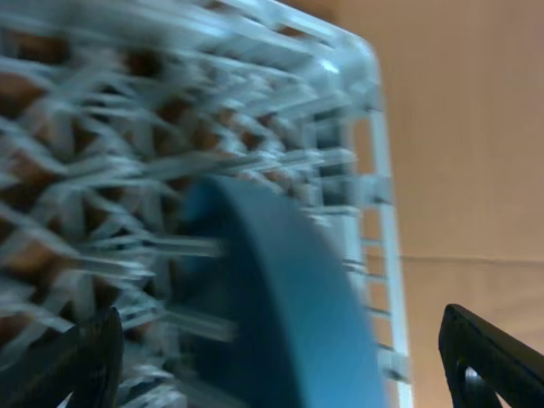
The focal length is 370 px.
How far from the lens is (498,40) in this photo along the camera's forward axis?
377mm

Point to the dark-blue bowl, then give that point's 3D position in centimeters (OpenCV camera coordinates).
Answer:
(288,261), at (0.6, 2.2, 14.1)

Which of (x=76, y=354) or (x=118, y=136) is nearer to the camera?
(x=76, y=354)

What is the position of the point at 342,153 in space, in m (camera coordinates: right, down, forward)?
(0.072, -0.051, 0.372)

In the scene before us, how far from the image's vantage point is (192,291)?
0.28 m

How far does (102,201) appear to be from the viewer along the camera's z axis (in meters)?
0.25

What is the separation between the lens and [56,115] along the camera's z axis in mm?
235

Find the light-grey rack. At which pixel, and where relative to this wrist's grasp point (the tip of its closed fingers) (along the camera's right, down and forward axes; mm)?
(60,147), offset (-138, -70, 143)

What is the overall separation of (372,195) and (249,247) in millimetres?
264

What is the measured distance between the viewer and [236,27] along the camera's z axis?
273mm

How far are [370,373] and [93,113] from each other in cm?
23.3

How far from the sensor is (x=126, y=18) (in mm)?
232

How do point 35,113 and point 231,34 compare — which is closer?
point 35,113

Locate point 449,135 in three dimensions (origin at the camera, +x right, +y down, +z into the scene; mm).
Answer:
(212, -82, 431)

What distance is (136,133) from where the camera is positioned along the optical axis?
0.27m

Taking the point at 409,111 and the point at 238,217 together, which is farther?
the point at 409,111

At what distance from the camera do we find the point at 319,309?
135mm

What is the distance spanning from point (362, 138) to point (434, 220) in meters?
0.16

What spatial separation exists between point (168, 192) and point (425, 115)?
329mm
